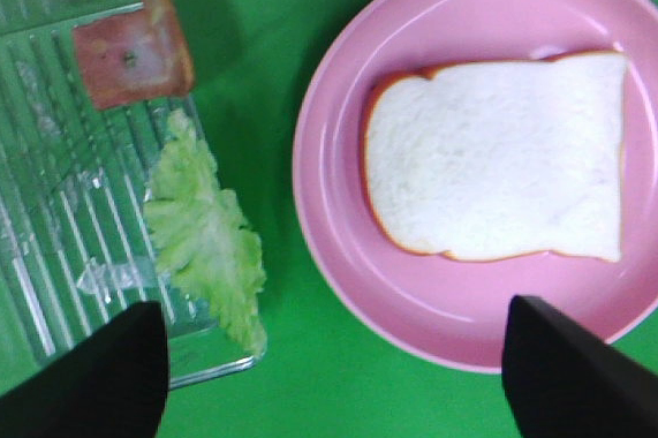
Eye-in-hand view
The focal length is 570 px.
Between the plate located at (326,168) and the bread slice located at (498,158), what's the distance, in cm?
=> 8.5 cm
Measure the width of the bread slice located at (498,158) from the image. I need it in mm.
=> 128 mm
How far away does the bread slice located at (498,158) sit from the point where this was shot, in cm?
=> 27.7 cm
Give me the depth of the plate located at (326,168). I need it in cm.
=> 28.9 cm
